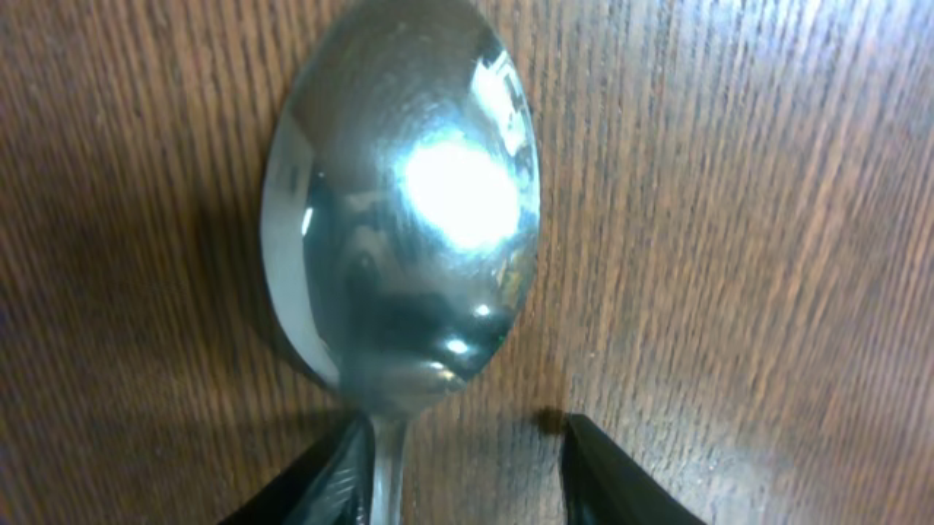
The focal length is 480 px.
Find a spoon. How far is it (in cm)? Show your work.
Position in the image: (400, 219)
Endpoints: (264, 262), (534, 262)
Apparent size = 534 − 264 = 270 px
Physical size ≈ 4.7 cm
Depth = focal length × physical size ÷ apparent size = 480 × 4.7 ÷ 270 = 8.4 cm
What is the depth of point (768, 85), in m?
0.079
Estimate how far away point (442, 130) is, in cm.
7.3
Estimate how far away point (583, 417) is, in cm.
8.6
